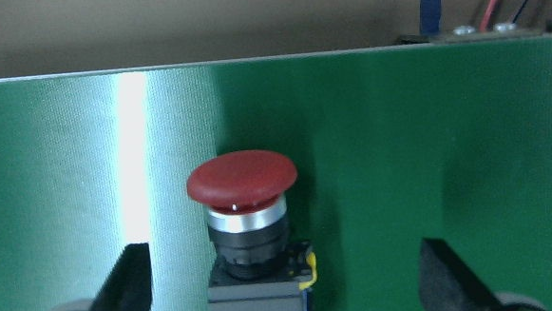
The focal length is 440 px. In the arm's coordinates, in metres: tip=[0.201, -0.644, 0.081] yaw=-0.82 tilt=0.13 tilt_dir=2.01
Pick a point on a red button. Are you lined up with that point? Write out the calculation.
Red button: at (246, 179)
Going straight down, the gripper lands at: (282, 250)
Error right in the picture: about -0.012 m
Error up in the picture: about 0.027 m
Picture right, in the arm's axes = (cos(yaw), sin(yaw)) = (cos(-0.82), sin(-0.82)) = (0.682, -0.731)
Picture up, in the arm's axes = (-sin(yaw), cos(yaw)) = (0.731, 0.682)
Move = error right * picture right + error up * picture up = -0.012 * (0.682, -0.731) + 0.027 * (0.731, 0.682) = (0.012, 0.027) m
Goal = tip + move = (0.201, -0.644) + (0.012, 0.027) = (0.213, -0.617) m
Length of the move = sqrt(0.012^2 + 0.027^2) = 0.030 m
Lined up (within 0.02 m)? 0.030 >= 0.02, so no
